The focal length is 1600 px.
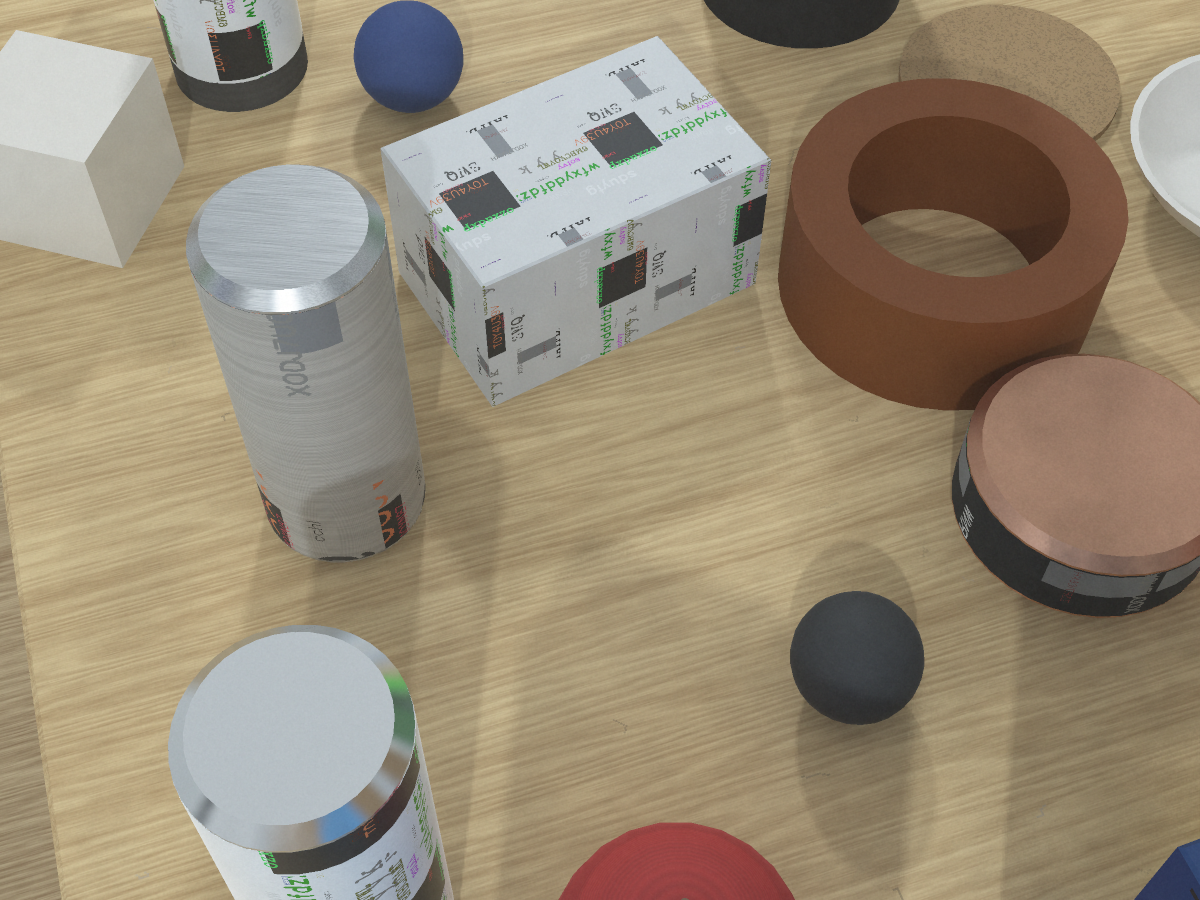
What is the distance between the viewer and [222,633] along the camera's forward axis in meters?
0.505

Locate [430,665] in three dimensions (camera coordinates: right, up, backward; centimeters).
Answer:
(-5.3, -6.7, -49.8)

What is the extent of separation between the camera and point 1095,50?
2.150 feet

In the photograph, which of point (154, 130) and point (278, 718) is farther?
point (154, 130)

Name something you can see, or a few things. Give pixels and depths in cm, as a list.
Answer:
- box [576, 216]: 51.9 cm

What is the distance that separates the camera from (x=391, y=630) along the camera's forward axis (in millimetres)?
505

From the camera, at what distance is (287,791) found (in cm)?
33.3

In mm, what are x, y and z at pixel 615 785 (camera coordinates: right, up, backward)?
(5, -100, -476)

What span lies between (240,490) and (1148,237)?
347mm

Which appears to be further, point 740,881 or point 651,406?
point 651,406

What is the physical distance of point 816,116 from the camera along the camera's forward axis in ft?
2.094

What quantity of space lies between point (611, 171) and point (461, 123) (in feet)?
0.183

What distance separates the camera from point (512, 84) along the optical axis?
64.8 cm

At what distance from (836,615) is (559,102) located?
20.5 centimetres

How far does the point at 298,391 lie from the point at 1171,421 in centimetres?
27.5

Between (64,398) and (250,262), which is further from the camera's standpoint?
(64,398)

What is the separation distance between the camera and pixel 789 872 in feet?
1.513

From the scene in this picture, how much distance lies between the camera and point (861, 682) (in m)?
0.459
